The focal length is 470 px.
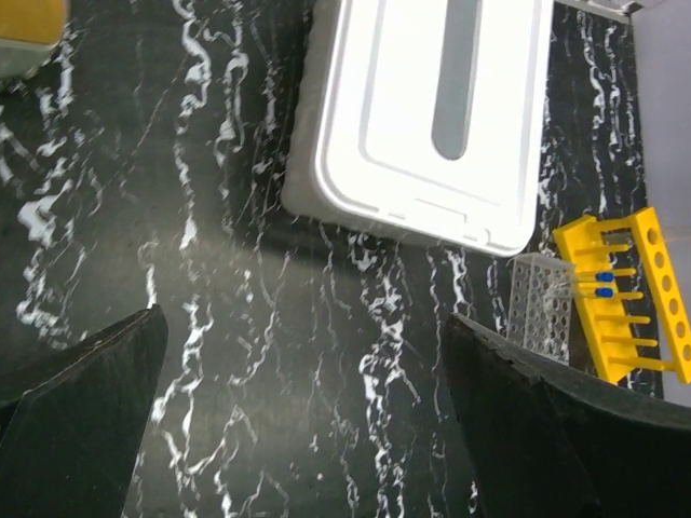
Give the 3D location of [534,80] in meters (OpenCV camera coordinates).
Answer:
(0.170, -0.161, 0.434)

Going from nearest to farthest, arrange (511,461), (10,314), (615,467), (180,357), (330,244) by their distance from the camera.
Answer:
1. (615,467)
2. (511,461)
3. (10,314)
4. (180,357)
5. (330,244)

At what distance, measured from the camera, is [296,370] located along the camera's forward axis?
46.9cm

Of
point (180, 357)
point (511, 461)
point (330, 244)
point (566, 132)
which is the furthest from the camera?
point (566, 132)

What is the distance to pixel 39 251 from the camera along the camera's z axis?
367 mm

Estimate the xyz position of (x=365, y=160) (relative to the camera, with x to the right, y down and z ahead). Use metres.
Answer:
(0.014, -0.073, 0.347)

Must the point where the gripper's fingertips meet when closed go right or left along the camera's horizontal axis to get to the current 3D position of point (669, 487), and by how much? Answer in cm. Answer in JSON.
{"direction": "right", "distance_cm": 5.4}

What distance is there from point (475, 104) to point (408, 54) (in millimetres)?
73

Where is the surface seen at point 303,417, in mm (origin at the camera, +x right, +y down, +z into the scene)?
(-43, 160, 468)

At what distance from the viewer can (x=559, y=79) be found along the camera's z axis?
0.701m

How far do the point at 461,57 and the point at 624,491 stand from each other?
1.283 ft

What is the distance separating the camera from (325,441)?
1.566ft

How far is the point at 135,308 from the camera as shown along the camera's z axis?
1.314 feet

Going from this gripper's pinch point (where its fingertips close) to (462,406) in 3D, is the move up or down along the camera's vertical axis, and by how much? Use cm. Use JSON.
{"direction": "down", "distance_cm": 2.2}

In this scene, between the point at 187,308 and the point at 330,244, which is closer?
the point at 187,308

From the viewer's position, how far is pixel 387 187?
352 mm

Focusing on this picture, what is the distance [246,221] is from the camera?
0.456m

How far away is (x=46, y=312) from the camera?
36.6 cm

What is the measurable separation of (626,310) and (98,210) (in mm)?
731

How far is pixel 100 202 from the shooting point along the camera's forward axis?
1.291 feet

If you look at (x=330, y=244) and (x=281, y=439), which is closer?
(x=281, y=439)

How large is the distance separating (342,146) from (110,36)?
0.836 ft

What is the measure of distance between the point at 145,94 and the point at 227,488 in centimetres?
37.5

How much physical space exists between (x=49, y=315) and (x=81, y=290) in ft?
0.104

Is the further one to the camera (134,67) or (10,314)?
(134,67)

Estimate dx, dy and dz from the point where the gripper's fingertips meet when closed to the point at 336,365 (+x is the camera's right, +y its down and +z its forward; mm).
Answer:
(4, 92, 342)

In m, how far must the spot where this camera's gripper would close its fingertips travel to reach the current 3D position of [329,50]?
0.268
